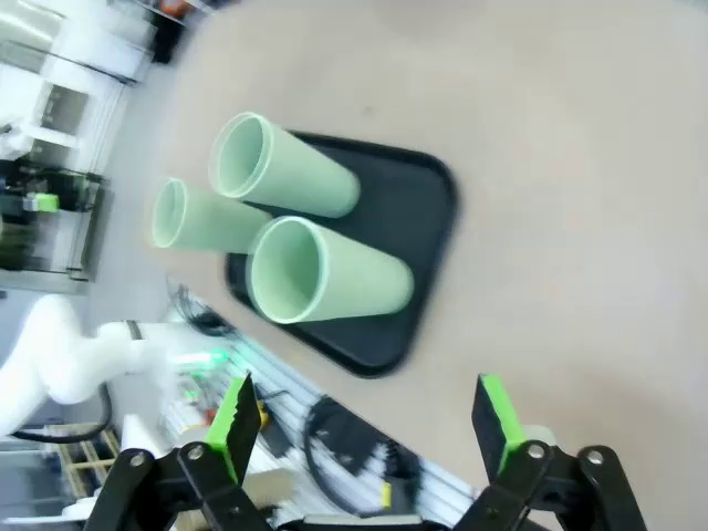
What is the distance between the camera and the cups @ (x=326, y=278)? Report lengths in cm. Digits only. 30
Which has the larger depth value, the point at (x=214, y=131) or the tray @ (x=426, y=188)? point at (x=214, y=131)
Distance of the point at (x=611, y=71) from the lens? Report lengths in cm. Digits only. 32
